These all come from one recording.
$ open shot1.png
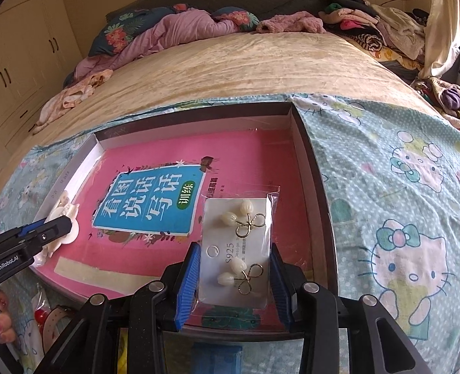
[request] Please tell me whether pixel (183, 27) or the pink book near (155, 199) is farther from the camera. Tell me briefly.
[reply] Pixel (183, 27) is more distant.
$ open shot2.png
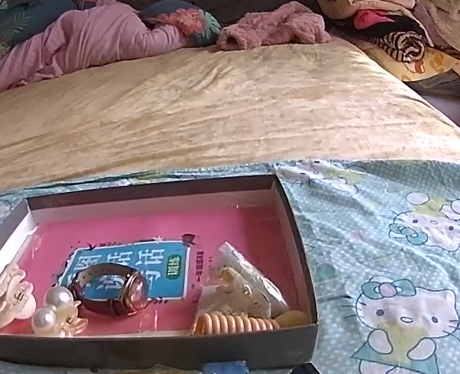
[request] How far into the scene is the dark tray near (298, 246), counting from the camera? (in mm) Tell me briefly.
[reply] It's 328 millimeters away.
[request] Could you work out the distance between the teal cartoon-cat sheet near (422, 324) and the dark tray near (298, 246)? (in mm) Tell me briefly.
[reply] Roughly 122 millimeters.
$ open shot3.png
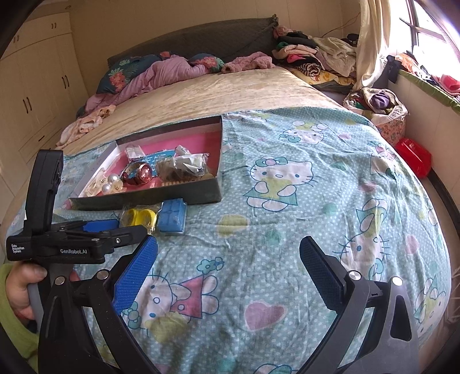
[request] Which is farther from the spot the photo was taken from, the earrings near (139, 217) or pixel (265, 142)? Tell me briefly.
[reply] Pixel (265, 142) lies farther out.
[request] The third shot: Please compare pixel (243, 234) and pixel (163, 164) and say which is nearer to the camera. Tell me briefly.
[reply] Going with pixel (243, 234).
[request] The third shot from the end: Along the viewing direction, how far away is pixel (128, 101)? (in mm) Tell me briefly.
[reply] It's roughly 427 millimeters from the lens.
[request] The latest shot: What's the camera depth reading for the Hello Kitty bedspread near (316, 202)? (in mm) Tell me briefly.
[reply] Somewhere near 203 millimeters.
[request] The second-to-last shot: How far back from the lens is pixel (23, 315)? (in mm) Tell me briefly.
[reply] Looks like 295 millimeters.
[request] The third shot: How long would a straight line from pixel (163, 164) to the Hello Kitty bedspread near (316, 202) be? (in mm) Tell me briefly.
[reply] Around 210 millimeters.
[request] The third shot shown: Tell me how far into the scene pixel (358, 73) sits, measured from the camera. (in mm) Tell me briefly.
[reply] The camera is 937 millimeters from pixel (358, 73).
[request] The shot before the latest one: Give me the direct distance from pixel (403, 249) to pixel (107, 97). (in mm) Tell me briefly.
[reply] About 832 millimeters, straight-line.
